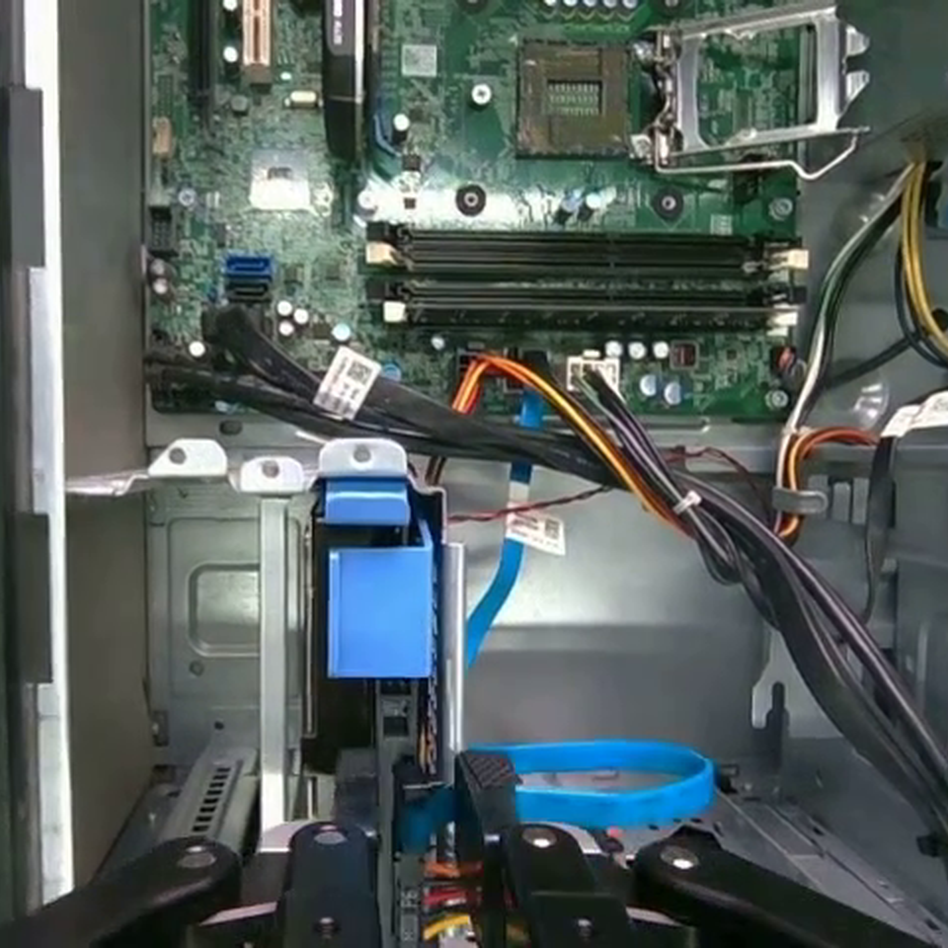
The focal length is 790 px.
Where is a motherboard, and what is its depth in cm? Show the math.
Pixel: (409, 178)
Edges: (147, 210), (796, 210)
Apparent span = 796 - 147 = 649 px
Real span ≈ 24.4 cm
Distance = focal length × real span / apparent span = 790 × 24.4 / 649 = 29.7 cm
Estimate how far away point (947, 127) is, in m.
0.256
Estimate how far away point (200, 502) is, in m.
0.310
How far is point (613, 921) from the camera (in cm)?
9.2
